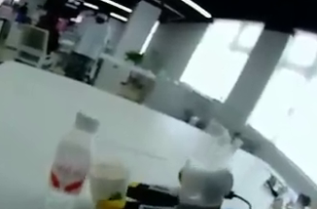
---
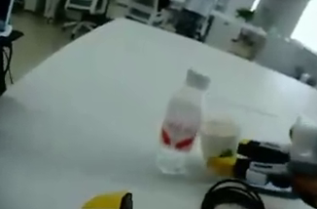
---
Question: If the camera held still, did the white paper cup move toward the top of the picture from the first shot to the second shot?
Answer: yes

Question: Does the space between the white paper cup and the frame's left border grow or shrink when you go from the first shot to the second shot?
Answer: grow

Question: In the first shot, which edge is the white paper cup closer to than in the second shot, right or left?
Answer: left

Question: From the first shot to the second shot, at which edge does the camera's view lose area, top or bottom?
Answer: top

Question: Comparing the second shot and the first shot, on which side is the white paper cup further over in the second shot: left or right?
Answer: right

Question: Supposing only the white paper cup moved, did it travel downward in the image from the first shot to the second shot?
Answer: no

